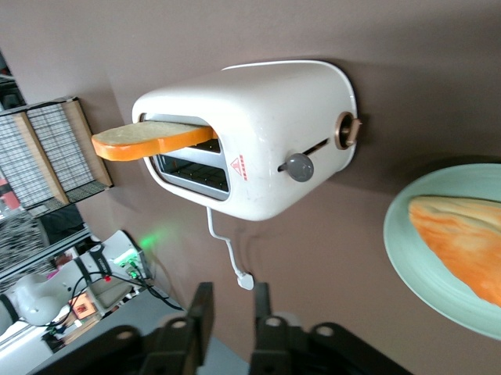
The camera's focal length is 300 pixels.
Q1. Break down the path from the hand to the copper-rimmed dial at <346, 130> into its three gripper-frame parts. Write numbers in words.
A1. Right: four inches; up: four inches; forward: seven inches.

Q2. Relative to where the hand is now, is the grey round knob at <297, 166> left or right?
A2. Right.

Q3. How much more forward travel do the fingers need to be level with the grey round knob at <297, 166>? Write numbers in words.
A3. Four inches.

